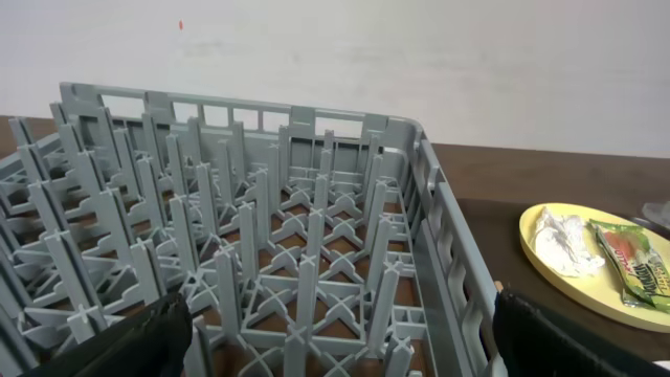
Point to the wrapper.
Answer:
(633,262)

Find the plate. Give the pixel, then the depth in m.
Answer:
[586,282], 0.345 m

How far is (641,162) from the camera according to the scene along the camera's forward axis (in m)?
0.65

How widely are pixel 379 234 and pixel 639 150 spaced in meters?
0.70

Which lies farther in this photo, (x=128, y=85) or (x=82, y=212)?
(x=128, y=85)

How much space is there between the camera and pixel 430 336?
0.853 feet

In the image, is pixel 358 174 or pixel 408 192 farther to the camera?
pixel 358 174

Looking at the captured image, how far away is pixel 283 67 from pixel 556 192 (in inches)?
18.52

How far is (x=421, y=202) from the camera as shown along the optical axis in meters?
0.35

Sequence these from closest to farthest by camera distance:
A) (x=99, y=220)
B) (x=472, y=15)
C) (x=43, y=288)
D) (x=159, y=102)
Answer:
(x=43, y=288)
(x=99, y=220)
(x=159, y=102)
(x=472, y=15)

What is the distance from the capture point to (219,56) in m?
0.54

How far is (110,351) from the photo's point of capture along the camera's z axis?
0.209 feet

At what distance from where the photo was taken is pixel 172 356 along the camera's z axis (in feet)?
0.28

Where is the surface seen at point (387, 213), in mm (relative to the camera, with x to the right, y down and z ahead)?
(61, 29, 417)

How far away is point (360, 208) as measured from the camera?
1.372 ft

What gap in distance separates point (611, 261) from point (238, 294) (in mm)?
388

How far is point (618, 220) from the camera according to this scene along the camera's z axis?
1.360 feet

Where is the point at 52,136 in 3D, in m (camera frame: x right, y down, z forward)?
(-0.398, -0.073, 0.470)

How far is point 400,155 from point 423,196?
115 millimetres

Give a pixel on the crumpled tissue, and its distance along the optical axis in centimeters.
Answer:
[560,239], 36.7 centimeters
